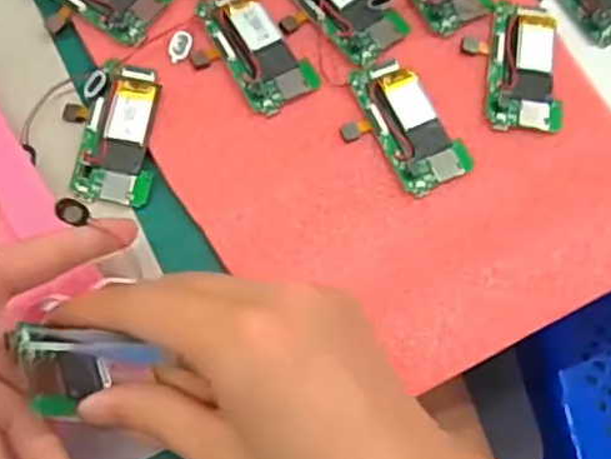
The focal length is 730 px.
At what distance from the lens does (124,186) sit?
1.180 feet

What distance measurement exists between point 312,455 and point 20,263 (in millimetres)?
131

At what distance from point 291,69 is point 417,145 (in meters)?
0.08

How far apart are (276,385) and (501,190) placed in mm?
184

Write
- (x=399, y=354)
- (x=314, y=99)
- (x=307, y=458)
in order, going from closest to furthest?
(x=307, y=458) → (x=399, y=354) → (x=314, y=99)

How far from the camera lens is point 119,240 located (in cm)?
31.9

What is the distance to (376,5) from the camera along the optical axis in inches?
15.31

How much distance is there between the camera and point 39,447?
26.6 cm

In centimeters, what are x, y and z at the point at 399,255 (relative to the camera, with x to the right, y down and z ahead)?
(4.5, 1.3, 35.2)

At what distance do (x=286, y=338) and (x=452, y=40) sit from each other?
0.734 feet

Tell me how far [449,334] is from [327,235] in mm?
74

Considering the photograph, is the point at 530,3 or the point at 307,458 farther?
the point at 530,3

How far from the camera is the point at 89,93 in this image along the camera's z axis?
0.37 m

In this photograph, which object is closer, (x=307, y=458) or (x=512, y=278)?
(x=307, y=458)

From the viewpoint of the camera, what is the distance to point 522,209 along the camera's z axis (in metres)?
0.36

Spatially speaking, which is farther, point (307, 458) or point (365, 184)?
point (365, 184)

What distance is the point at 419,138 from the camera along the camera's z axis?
365 mm

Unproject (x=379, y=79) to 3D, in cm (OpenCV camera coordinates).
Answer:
(3.7, -7.6, 37.5)

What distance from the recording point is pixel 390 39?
38.8cm

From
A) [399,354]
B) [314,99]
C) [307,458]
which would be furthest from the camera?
[314,99]

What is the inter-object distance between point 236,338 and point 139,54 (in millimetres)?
203

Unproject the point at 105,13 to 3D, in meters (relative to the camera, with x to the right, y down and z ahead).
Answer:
(-0.104, -0.112, 0.383)

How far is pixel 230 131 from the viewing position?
37.1cm
